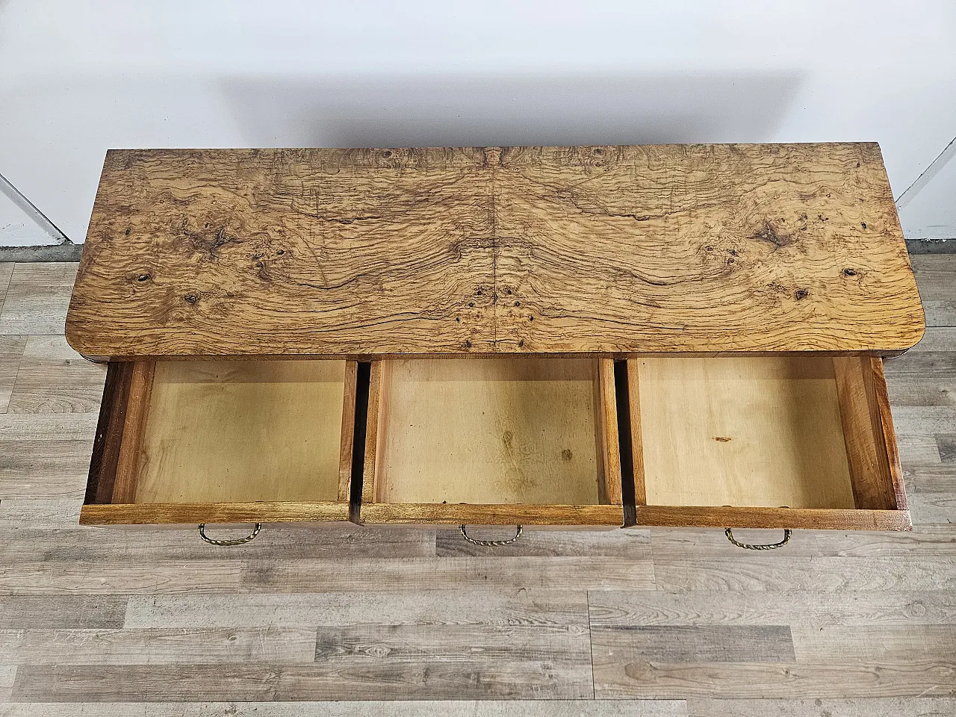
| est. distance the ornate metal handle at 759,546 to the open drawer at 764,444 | 16.9 centimeters |
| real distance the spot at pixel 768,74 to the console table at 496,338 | 56.9 centimeters |
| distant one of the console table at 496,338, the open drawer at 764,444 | the open drawer |
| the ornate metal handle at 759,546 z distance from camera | 105.7 centimeters |
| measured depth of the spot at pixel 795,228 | 91.6 centimeters |
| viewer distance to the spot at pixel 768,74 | 100.8 centimeters |
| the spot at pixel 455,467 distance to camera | 100.5 centimeters |
